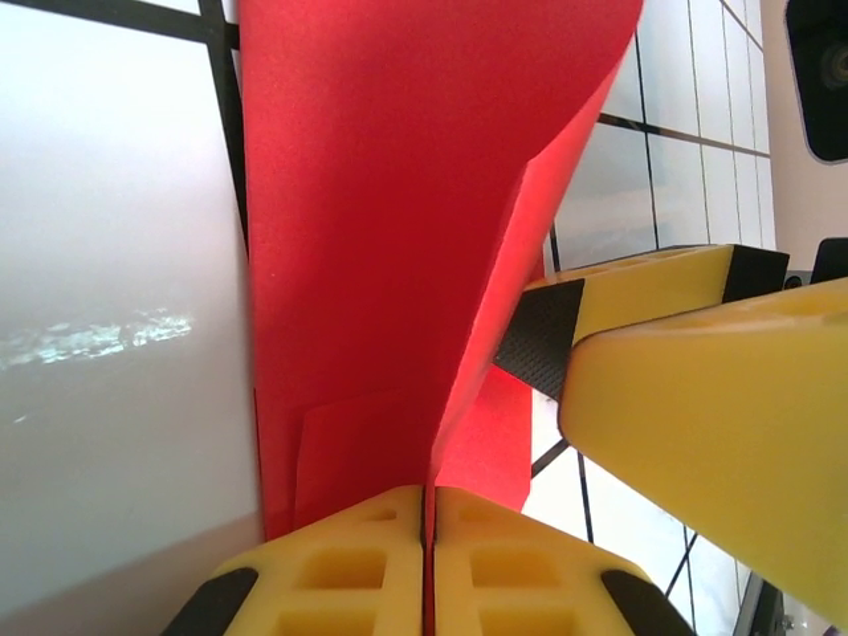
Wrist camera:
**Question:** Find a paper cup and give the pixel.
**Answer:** This photo doesn't show any paper cup.

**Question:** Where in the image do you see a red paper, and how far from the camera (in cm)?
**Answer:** column 384, row 199, 9.2 centimeters

